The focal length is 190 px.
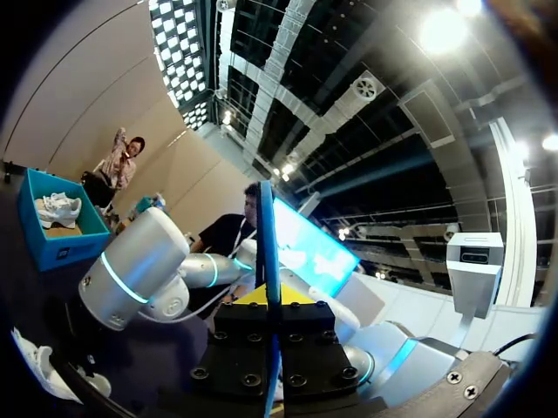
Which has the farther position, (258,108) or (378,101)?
(258,108)

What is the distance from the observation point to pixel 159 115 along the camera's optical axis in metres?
1.835

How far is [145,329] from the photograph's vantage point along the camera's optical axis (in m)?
0.445

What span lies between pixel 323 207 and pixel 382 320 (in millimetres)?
5608

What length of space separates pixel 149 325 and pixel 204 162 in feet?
7.180

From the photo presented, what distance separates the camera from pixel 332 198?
21.098 feet

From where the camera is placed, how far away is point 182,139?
2.324 metres

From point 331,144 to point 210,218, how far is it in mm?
4019

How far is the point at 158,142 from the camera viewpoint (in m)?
2.085

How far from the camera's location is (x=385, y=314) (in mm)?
1966

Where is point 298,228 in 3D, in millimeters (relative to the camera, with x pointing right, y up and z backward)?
(196, -139, -1684)

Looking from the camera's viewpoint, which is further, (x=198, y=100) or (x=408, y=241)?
(x=198, y=100)

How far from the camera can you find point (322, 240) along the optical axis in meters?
1.615

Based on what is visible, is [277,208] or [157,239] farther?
[277,208]

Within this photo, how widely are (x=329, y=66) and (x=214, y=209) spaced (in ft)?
11.719

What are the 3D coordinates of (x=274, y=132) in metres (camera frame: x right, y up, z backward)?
(-0.102, 2.766, -5.908)

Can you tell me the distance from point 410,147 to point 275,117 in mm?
3963

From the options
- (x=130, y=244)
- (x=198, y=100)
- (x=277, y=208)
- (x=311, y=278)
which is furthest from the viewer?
(x=198, y=100)

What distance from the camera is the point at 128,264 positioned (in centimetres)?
16.8

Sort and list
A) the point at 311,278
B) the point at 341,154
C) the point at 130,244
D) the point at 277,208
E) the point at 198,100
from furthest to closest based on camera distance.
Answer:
the point at 198,100 → the point at 341,154 → the point at 277,208 → the point at 311,278 → the point at 130,244

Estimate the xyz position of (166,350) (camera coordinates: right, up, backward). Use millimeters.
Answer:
(-406, -502, -440)

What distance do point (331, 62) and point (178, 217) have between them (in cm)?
394.9

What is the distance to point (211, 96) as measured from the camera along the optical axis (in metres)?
5.719
